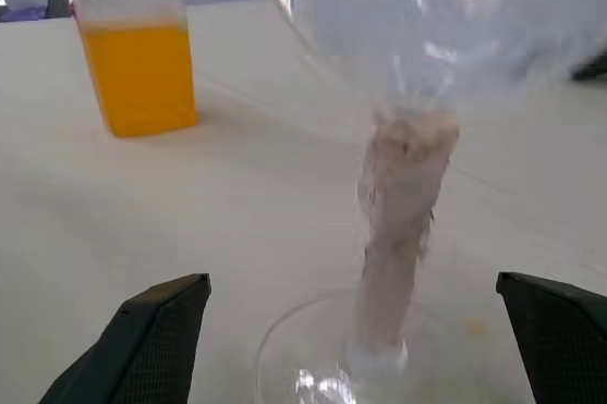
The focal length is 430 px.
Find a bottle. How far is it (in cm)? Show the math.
Pixel: (134, 28)
Edges: (88, 63), (190, 50)
Span in pixels = √((190 - 88)² + (63 - 50)²) = 103 px
Physical span ≈ 5.6 cm
Depth = focal length × physical span / span in pixels = 430 × 5.6 / 103 = 23.4 cm
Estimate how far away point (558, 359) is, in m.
0.077
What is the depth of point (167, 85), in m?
0.255
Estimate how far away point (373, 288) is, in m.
0.106
